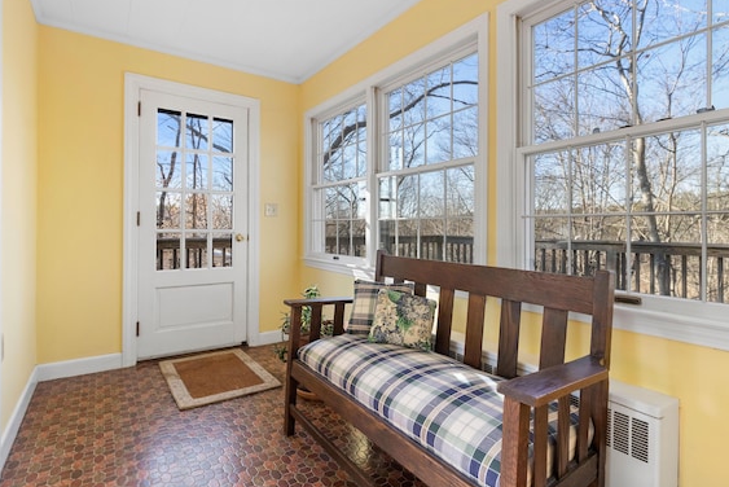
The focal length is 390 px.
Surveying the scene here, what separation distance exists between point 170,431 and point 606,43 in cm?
291

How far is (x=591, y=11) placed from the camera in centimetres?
179

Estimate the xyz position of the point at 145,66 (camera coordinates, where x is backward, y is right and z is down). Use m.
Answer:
(-3.14, -1.79, -1.45)

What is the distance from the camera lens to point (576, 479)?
50.0 inches

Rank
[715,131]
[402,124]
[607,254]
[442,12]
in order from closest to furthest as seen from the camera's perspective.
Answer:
[715,131] < [607,254] < [442,12] < [402,124]

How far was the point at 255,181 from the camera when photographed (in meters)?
3.65

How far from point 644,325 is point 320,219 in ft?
8.98

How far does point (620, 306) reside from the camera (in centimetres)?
161

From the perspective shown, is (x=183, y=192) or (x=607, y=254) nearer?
(x=607, y=254)

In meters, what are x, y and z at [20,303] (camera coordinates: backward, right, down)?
(-2.28, -2.04, 0.35)

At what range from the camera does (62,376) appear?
9.42ft

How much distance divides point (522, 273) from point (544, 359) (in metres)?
0.36

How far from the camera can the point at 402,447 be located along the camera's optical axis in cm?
141

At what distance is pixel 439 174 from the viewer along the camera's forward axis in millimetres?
2480

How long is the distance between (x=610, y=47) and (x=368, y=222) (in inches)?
71.3

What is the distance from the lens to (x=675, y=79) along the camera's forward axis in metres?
1.53

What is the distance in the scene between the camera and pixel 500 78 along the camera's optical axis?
2.02m

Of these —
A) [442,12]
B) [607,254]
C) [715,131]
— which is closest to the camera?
[715,131]

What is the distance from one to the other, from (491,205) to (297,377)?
4.58 feet

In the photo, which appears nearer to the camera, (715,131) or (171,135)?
(715,131)

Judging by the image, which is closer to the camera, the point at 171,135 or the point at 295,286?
the point at 171,135

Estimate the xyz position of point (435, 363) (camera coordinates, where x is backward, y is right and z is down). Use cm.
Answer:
(-174, 31, 52)

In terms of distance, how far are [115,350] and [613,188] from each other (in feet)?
11.5
